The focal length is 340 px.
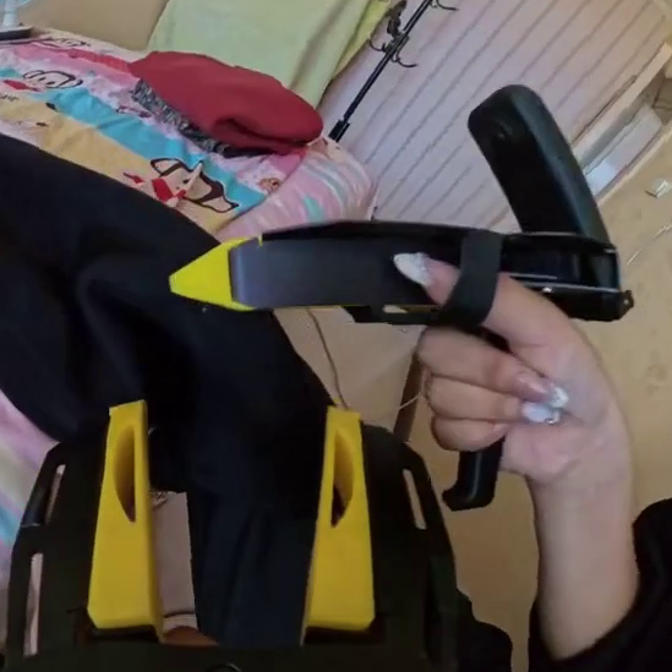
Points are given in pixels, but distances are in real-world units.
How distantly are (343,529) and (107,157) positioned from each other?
0.496 meters

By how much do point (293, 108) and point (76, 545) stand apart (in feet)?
2.228

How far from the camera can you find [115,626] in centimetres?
3.9

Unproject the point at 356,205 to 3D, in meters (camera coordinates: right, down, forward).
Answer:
(0.058, -0.302, 0.794)

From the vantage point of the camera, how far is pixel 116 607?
4.2cm

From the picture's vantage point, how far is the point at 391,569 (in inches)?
2.61

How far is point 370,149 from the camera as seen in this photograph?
186.5 centimetres

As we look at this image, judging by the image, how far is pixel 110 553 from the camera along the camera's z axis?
0.170 ft

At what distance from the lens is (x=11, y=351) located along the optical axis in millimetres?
139

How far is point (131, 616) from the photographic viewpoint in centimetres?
4.2

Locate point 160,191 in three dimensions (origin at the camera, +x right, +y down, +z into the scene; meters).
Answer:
(-0.184, -0.173, 0.345)

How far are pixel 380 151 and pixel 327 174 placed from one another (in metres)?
1.397

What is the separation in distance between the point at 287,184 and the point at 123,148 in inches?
10.11

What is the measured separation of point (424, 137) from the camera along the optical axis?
1.763m

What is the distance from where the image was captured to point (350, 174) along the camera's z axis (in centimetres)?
77.8

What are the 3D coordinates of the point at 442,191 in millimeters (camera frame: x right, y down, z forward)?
(623, -818, 1900)
